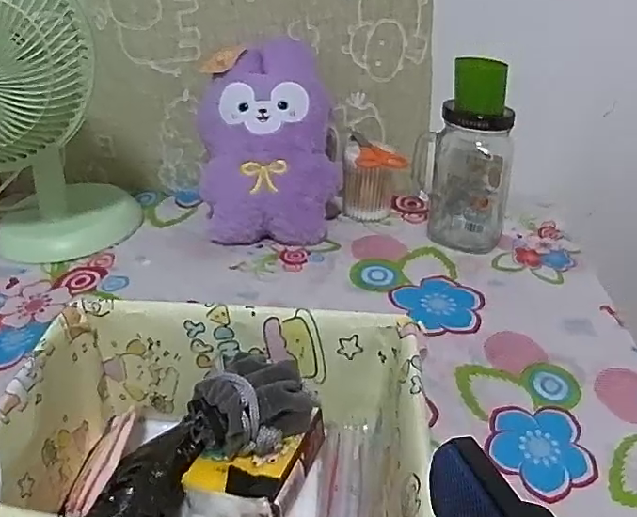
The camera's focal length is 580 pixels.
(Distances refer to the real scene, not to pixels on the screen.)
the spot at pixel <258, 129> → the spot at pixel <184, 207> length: 15.7 cm
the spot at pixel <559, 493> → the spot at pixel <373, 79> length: 48.3 cm
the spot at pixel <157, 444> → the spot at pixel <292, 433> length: 7.3 cm
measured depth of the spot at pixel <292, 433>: 28.1 cm
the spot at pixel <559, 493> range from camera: 31.8 cm
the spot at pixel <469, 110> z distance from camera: 52.4 cm
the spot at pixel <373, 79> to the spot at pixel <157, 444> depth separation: 35.7 cm
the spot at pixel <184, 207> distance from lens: 66.5 cm
